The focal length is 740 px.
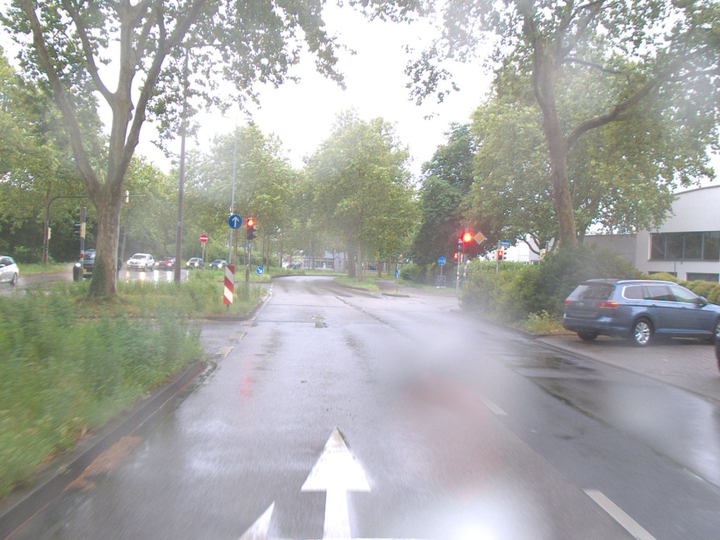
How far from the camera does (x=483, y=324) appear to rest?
22.0m

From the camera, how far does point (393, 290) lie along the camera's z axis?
4463 centimetres

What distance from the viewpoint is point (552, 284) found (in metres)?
21.2

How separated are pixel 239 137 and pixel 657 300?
50.9m

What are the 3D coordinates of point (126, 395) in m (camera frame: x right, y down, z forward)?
(-2.19, 1.13, 6.98)

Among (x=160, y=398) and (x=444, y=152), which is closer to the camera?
(x=160, y=398)

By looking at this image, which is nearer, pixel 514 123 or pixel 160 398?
pixel 160 398

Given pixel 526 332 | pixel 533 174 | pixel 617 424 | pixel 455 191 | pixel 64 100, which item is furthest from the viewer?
pixel 455 191

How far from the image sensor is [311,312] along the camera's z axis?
24.2m

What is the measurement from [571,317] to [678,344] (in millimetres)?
2552

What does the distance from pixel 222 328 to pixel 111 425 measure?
1178cm

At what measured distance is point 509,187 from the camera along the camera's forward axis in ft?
182

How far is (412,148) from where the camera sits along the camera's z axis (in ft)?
221

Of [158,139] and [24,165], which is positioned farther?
[24,165]

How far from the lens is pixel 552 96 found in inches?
872

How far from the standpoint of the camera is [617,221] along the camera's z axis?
195ft

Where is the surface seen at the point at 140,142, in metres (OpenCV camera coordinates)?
(-5.93, -3.30, 20.04)

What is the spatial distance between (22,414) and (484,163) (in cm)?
5474

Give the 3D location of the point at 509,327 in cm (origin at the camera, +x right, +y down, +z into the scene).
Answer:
(425, 156, 2108)

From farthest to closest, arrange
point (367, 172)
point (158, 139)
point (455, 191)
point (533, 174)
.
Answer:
point (455, 191) > point (367, 172) > point (533, 174) > point (158, 139)

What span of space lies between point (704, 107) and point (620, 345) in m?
7.47

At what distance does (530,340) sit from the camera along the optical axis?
699 inches

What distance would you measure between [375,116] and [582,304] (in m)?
50.5
